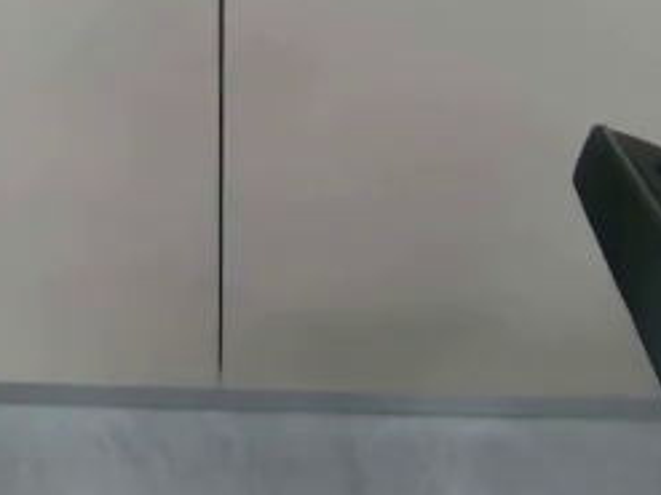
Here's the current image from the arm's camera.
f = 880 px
Distance (the point at (378, 244), the point at (25, 343)) (meters):
0.28
extra camera distance the point at (378, 244) compared to the double cabinet doors at pixel (223, 28) (meters):
0.11
distant one of the point at (191, 12), the point at (442, 298):
point at (442, 298)
the point at (25, 343) depth value (meters):
0.62
range to the point at (622, 383) (meters):
0.67
closest between the point at (656, 65) and the point at (285, 247):
point at (656, 65)
